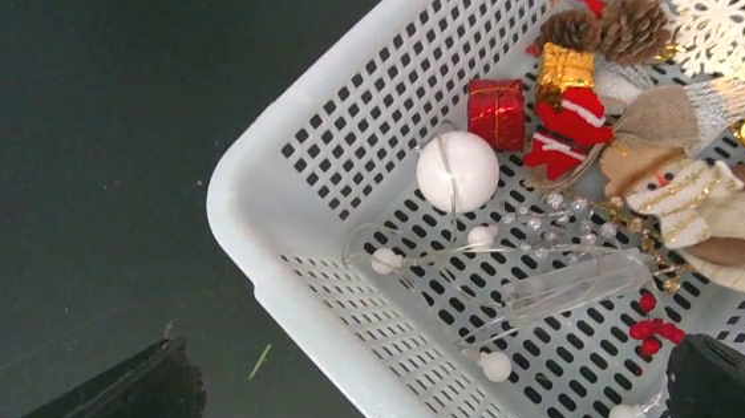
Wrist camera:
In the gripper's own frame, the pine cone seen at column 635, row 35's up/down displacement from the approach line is 0.5 inches up.
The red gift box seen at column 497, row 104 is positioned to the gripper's right.
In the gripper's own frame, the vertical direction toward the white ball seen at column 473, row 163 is down.
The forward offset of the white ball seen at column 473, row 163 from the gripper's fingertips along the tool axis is 7.7 inches.
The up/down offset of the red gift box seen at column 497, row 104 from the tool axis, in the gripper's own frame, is 0.8 inches down.
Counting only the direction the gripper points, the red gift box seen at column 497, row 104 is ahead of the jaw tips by 8.9 inches.
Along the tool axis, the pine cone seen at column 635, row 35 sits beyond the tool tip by 10.4 inches.
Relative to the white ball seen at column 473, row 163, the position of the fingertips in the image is lower.
